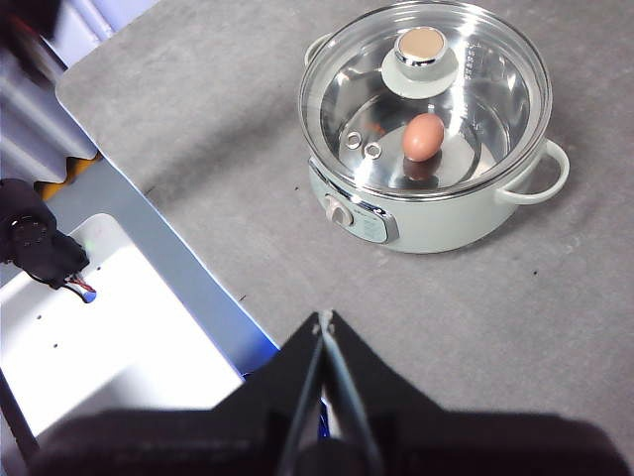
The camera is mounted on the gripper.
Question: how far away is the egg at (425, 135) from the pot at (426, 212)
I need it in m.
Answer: 0.115

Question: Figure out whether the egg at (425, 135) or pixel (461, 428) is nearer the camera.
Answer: pixel (461, 428)

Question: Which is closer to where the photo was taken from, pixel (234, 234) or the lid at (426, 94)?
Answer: lid at (426, 94)

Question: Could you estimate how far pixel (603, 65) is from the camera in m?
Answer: 0.583

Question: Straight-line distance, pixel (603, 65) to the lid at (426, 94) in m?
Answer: 0.338

